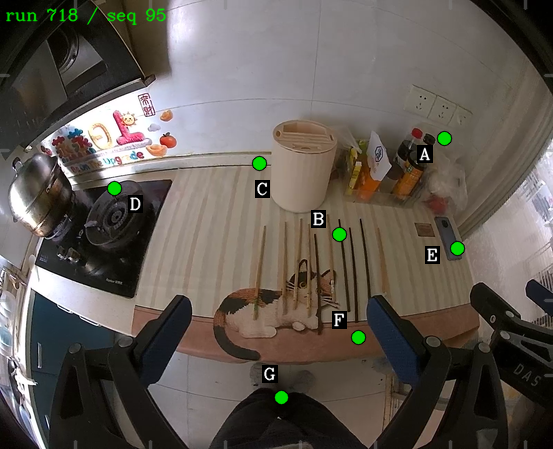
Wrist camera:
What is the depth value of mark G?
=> Maybe 83.8 centimeters.
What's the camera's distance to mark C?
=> Depth: 64.3 centimeters.
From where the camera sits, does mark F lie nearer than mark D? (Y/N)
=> Y
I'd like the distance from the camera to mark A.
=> Roughly 46.6 centimeters.
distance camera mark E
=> It's roughly 50.2 centimeters from the lens.
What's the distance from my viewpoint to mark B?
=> Estimated at 52.6 centimeters.
